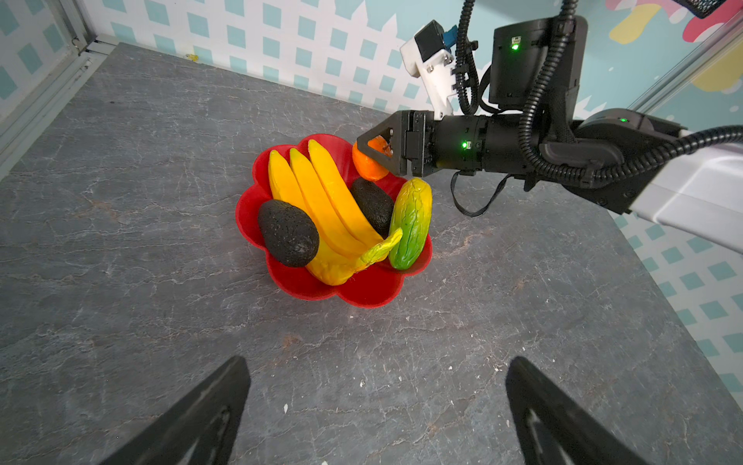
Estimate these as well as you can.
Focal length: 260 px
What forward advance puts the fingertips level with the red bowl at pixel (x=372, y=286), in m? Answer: 0.186 meters
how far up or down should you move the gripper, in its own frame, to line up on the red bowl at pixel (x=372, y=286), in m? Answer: Down 0.114 meters
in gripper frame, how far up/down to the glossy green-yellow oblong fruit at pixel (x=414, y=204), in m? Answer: Down 0.041 meters
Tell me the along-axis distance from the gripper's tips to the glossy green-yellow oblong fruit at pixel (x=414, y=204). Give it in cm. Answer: 24.8 centimeters
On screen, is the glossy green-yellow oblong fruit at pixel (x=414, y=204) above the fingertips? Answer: Yes
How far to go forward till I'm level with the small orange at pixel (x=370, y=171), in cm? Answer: 30.1 centimeters
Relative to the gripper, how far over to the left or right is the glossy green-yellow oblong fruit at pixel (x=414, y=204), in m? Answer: Right 0.053 meters
